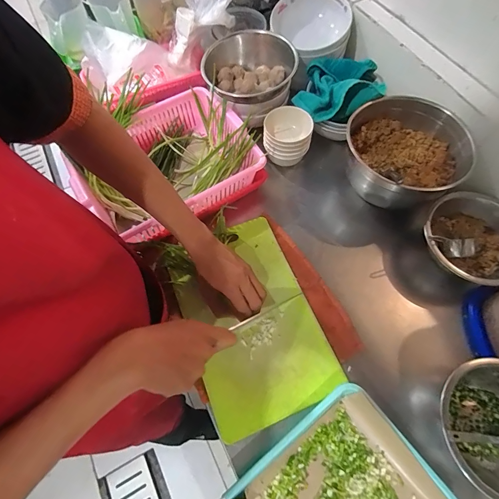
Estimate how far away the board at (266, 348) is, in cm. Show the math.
Edges: (231, 228), (319, 402)
Real size ~ 32.1 cm
Size in the image = sqrt((319 - 231)**2 + (402 - 228)**2) = 195 px
Focal length ~ 310 px
Distance = focal length * real size / size in the image = 310 * 32.1 / 195 = 51.0 cm
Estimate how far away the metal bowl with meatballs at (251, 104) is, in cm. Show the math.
Edges: (219, 39), (286, 104)
Real size ~ 19.9 cm
Size in the image = sqrt((286 - 219)**2 + (104 - 39)**2) = 93 px
Distance = focal length * real size / size in the image = 310 * 19.9 / 93 = 66.3 cm
